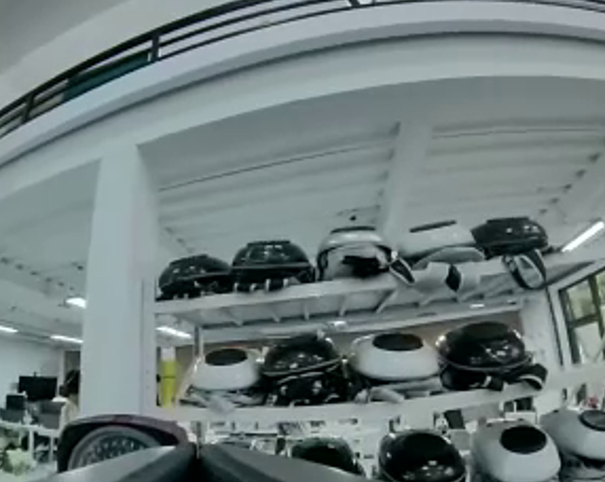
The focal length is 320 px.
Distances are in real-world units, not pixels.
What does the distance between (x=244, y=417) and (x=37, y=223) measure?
2.498 m

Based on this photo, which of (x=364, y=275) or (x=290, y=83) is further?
(x=290, y=83)

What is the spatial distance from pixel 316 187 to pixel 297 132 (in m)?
0.938

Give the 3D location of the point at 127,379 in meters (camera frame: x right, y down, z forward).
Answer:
(-0.633, 0.520, 0.998)

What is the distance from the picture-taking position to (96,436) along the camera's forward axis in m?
0.408

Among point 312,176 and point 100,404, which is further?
point 312,176

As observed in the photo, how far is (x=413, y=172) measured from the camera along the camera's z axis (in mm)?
2218

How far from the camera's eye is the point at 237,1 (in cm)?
210.6

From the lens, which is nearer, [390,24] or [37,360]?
[390,24]

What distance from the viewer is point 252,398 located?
3.549ft

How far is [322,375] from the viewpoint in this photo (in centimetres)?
107.1

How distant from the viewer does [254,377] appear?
1143 mm

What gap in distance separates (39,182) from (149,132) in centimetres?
76.0

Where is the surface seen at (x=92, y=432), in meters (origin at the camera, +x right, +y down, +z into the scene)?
(-0.347, 0.333, 0.407)

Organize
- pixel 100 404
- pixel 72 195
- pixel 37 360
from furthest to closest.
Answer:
1. pixel 37 360
2. pixel 72 195
3. pixel 100 404

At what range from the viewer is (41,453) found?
330.8 centimetres

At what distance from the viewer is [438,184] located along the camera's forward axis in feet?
8.896

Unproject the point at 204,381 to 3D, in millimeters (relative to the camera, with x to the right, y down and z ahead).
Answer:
(-346, 524, 1077)

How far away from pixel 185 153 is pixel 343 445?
1529 millimetres

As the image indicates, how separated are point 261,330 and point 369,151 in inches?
54.23

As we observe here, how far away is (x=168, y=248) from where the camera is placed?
113.99 inches

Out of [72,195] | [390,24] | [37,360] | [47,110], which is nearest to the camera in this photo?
[390,24]

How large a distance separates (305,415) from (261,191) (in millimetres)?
1769
